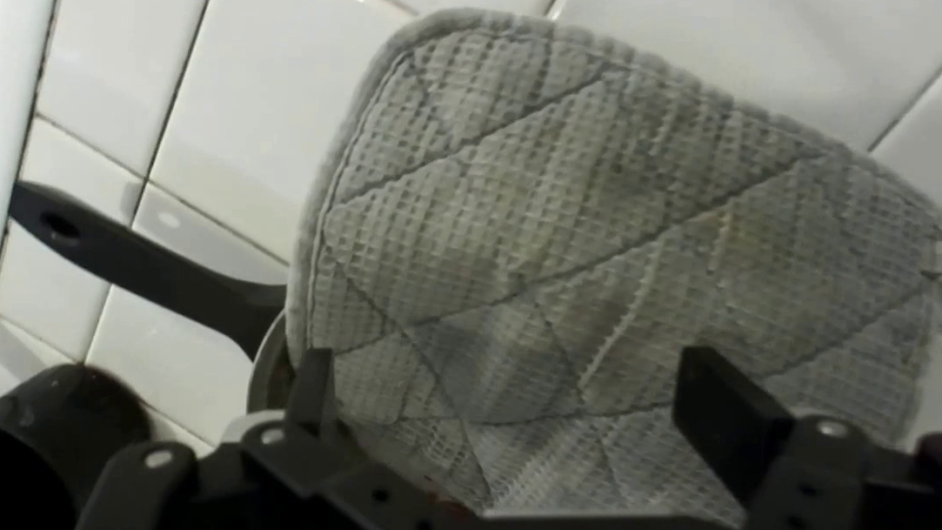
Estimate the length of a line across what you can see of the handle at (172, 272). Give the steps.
Physical span ≈ 10.4 cm
Endpoints: (14, 187), (270, 324)
Span in the image = √((270 − 14)² + (324 − 187)²) = 290 px
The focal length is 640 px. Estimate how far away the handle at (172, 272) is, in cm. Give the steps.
Depth = focal length × physical span ÷ span in the image = 640 × 10.4 ÷ 290 = 23.0 cm
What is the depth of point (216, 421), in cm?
31.1
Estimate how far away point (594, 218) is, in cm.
17.4
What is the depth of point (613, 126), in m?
0.177
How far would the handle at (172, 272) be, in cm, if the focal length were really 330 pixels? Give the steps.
Depth = focal length × physical span ÷ span in the image = 330 × 10.4 ÷ 290 = 11.8 cm
